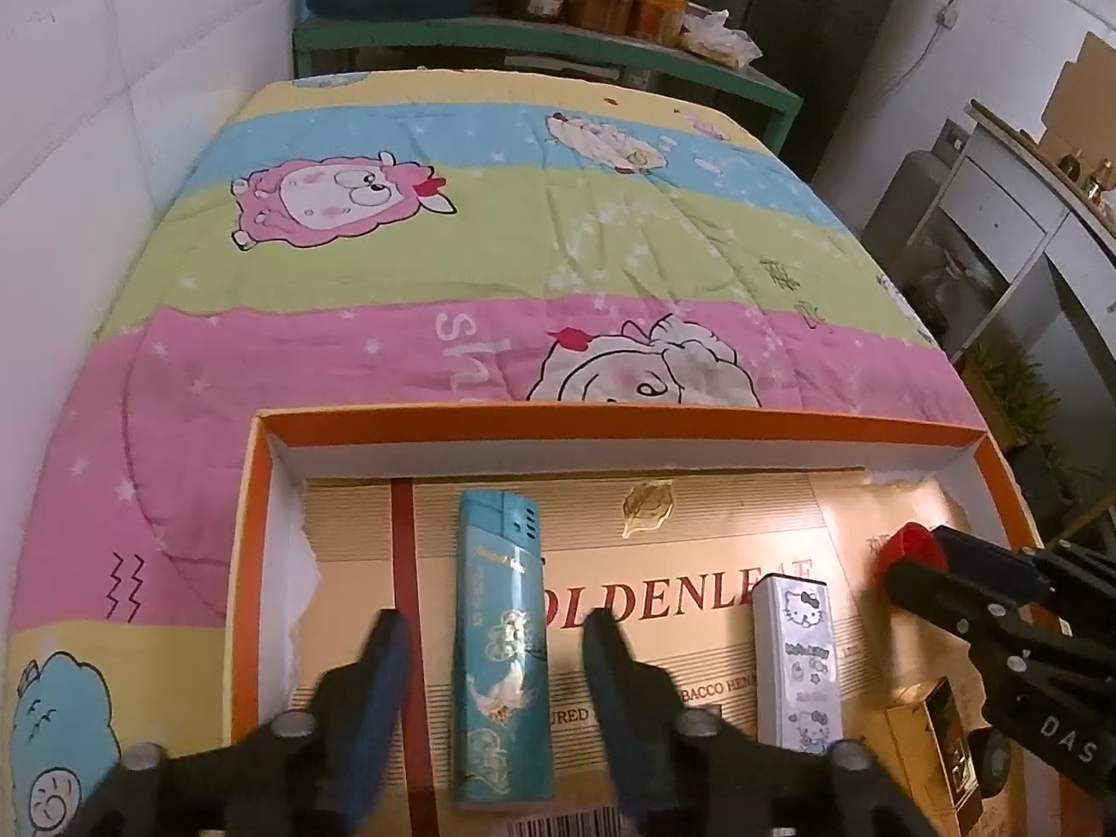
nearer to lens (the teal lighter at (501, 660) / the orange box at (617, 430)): teal lighter
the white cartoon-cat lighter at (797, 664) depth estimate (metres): 0.123
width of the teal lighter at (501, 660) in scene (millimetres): 22
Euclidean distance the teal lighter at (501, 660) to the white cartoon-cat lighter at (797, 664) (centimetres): 8.3
